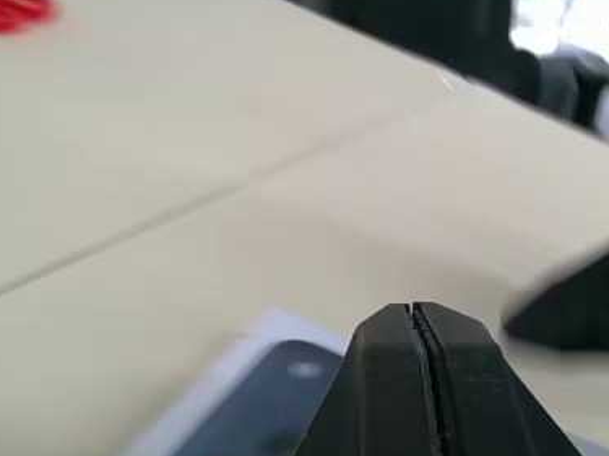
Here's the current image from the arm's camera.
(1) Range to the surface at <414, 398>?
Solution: Estimated at 6.6 centimetres.
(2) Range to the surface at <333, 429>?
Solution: Estimated at 6.6 centimetres.
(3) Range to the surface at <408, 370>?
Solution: Estimated at 7.0 centimetres.
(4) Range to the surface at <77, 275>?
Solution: Estimated at 24.9 centimetres.
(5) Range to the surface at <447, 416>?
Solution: Estimated at 6.4 centimetres.
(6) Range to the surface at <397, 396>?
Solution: Estimated at 6.6 centimetres.
